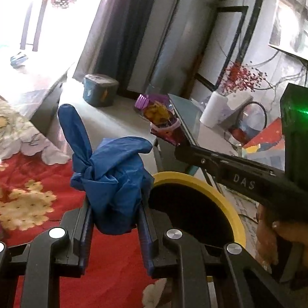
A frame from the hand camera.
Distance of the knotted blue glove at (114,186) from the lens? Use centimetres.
9.8 cm
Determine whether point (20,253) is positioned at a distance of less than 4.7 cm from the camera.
No
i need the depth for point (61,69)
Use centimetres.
115.8 cm
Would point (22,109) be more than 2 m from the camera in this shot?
No
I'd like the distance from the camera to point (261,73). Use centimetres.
91.5 cm
